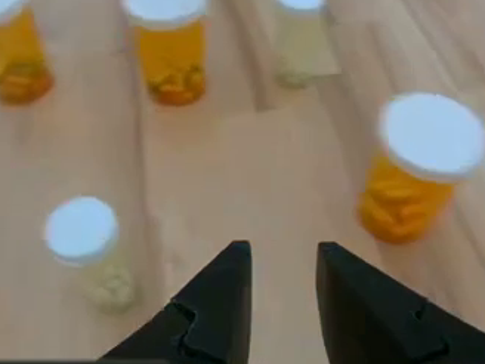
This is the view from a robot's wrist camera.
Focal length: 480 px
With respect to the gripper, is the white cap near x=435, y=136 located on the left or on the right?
right
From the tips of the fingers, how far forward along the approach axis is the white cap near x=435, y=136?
0.099 m
